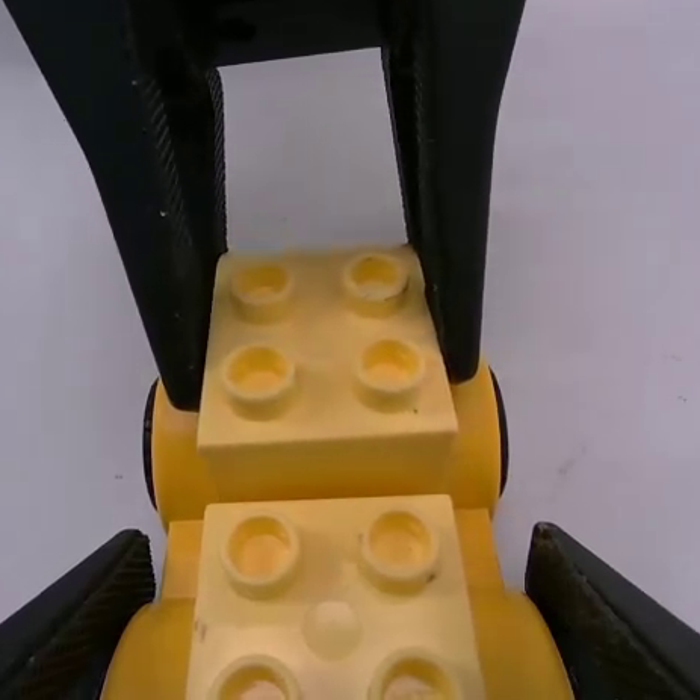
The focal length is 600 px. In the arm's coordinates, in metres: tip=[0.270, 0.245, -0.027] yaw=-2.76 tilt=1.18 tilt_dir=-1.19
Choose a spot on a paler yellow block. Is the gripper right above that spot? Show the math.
Paler yellow block: pixel (336, 597)
Going straight down, the gripper lands at: (337, 561)
Offset right in the image ~ 0.000 m
Offset up in the image ~ -0.014 m
Image right, in the arm's axes = (cos(yaw), sin(yaw)) = (cos(-2.76), sin(-2.76)) = (-0.928, -0.372)
Image up, in the arm's axes = (-sin(yaw), cos(yaw)) = (0.372, -0.928)
Move = offset right * image right + offset up * image up = 0.000 * (-0.928, -0.372) + (-0.014) * (0.372, -0.928) = (-0.005, 0.013) m
Goal = tip + move = (0.270, 0.245) + (-0.005, 0.013) = (0.265, 0.258) m
Distance to move = sqrt((-0.005)**2 + 0.013**2) = 0.014 m
Lined up (within 0.02 m)? 0.014 < 0.02, so yes
